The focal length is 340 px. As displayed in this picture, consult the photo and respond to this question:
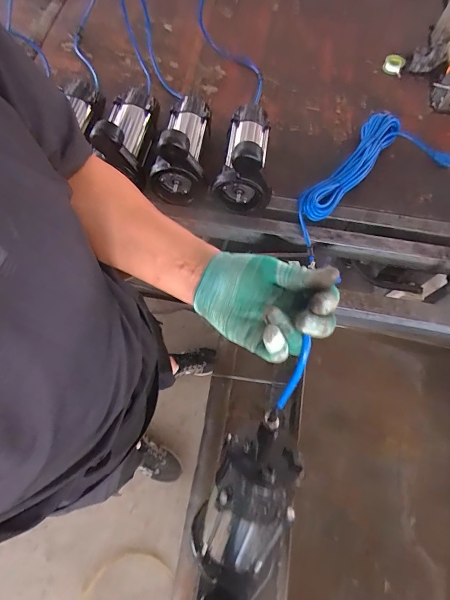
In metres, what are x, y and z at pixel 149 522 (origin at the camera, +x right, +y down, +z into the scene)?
(-0.264, 0.783, 1.206)

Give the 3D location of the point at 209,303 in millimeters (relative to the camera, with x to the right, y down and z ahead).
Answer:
(-16, 4, 360)

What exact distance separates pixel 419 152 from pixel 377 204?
7.01 inches

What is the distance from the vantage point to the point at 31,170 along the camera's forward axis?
24.5cm

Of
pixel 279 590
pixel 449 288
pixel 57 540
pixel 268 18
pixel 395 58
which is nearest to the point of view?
pixel 279 590

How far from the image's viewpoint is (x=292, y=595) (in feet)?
2.20

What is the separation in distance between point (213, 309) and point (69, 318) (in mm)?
136

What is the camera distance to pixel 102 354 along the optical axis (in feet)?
1.18

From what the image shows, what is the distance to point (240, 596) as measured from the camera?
43.4cm

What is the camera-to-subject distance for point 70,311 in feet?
0.97

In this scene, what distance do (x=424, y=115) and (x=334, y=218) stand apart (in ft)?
1.32

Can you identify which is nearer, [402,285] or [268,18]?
[402,285]

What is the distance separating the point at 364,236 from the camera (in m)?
0.74

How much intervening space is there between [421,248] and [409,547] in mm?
597

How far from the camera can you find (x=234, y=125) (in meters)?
0.74

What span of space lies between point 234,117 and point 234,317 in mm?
564

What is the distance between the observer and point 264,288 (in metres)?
0.34

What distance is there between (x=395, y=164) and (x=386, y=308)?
0.38 meters

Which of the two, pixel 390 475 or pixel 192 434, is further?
pixel 192 434

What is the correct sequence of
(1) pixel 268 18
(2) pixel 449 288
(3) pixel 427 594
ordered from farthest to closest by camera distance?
(1) pixel 268 18 → (2) pixel 449 288 → (3) pixel 427 594

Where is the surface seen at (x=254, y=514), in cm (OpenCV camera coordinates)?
(3.1, 22.8, 36.4)

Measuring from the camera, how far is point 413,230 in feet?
2.46

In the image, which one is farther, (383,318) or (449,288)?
(449,288)
